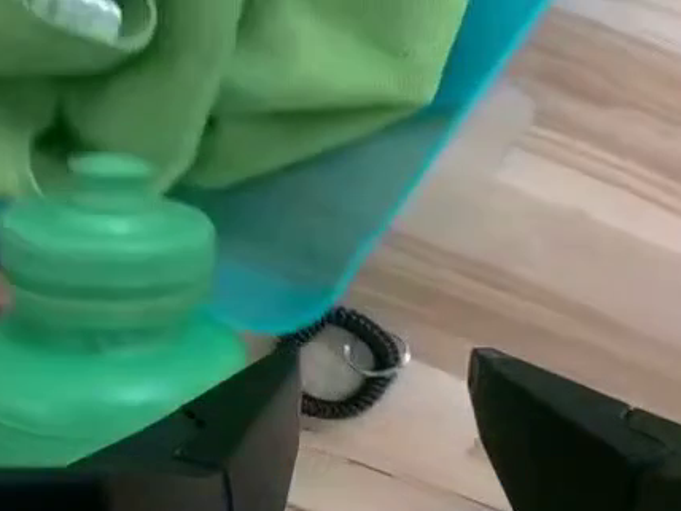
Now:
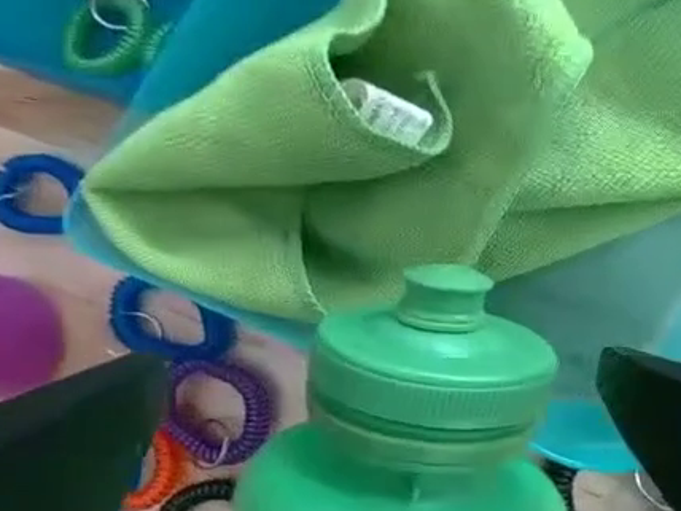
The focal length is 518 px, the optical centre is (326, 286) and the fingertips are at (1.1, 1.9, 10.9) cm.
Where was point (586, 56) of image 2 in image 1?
out of view
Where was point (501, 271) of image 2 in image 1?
[237, 172]
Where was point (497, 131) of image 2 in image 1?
[201, 27]
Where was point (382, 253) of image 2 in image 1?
[116, 147]
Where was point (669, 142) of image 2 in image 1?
[358, 51]
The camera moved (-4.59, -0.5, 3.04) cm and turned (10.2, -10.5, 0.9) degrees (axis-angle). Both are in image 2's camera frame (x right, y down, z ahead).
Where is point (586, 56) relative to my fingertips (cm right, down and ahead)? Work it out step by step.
Same point in image 1: out of view, so can't triangulate
Depth by eye ~ 12.0 cm
Right of the camera = (x - centre x) * depth / focal length = (586 - 326) * 12.0 / 518 = 6.0 cm
Down from the camera = (y - centre y) * depth / focal length = (56 - 286) * 12.0 / 518 = -5.3 cm
Offset = (right, down, depth) - fingertips = (6.0, -5.3, 12.0) - (1.1, 1.9, 10.9) = (4.9, -7.2, 1.1) cm
If I closed now, would that point be between the fingertips? no
